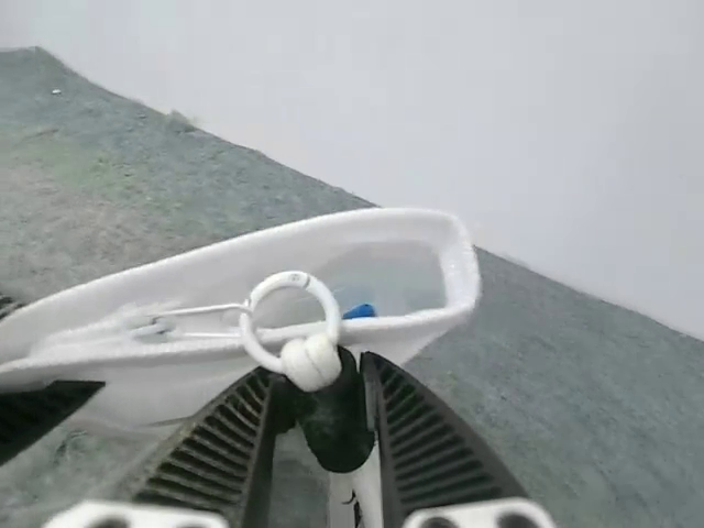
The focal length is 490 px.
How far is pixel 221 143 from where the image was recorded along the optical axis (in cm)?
54.8

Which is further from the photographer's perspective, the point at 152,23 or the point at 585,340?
the point at 152,23

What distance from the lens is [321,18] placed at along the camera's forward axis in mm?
432

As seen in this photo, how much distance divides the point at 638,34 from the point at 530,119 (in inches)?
3.45

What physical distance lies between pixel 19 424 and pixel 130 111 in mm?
502

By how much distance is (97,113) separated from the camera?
54.0 cm

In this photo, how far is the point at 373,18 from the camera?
40.9cm

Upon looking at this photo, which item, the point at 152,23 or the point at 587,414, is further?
the point at 152,23

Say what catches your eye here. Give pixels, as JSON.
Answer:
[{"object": "white translucent zip pouch", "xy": [418, 259]}]

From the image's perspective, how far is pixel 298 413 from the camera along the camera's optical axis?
0.121 metres

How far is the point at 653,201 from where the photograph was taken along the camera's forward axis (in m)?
0.372

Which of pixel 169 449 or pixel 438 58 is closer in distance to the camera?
pixel 169 449

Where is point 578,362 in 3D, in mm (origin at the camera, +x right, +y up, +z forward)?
(159, -72, 366)

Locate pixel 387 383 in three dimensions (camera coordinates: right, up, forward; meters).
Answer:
(0.006, -0.028, 0.117)

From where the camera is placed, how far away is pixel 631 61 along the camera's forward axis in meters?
0.332

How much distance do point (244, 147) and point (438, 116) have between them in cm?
23.1

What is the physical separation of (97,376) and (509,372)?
0.276m

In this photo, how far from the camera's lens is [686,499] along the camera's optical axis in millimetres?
297
